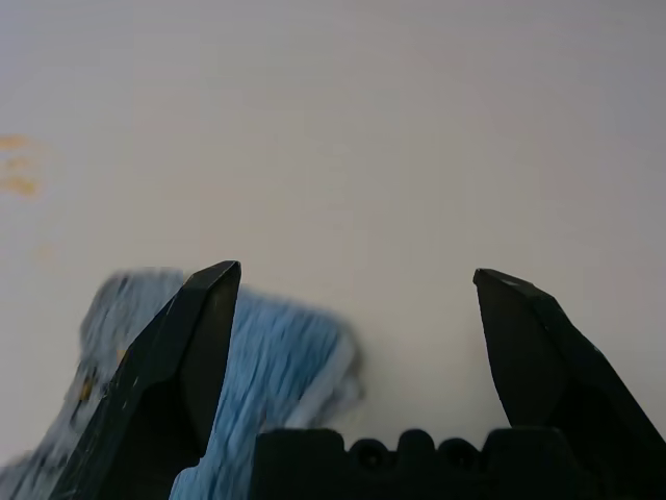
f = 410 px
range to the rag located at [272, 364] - 17.2 centimeters
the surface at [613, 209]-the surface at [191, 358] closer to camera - The surface at [191, 358]
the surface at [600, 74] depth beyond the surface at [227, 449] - 11.8 centimeters
